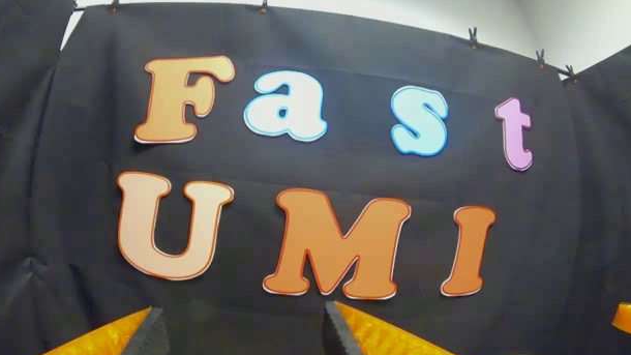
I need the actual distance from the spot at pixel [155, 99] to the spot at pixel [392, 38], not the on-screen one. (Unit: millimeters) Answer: Roughly 680 millimeters.
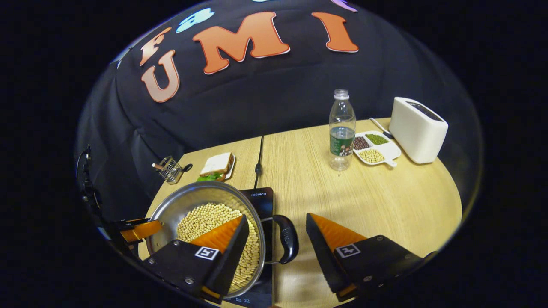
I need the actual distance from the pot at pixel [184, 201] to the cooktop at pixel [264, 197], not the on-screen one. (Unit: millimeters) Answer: Roughly 180 millimeters.
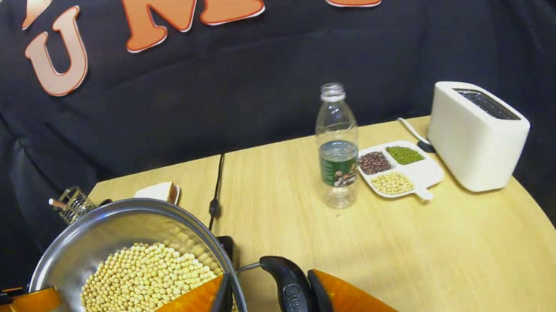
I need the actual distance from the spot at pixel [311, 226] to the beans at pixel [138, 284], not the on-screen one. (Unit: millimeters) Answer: Roughly 281 millimeters.
